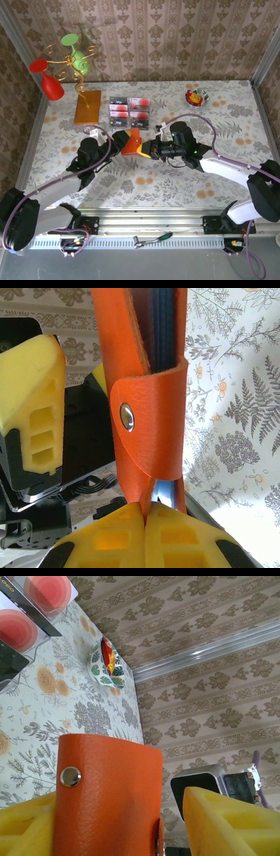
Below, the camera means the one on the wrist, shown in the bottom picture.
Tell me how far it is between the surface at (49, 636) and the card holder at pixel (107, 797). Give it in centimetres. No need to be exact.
Around 24 centimetres, point to point.
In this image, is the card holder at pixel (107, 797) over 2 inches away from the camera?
Yes
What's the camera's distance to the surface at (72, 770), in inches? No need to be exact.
That's 3 inches.
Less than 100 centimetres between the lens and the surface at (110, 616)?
Yes
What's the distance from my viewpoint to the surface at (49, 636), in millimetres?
260 millimetres or so.
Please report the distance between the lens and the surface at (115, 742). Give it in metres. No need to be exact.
Estimated at 0.08 metres.
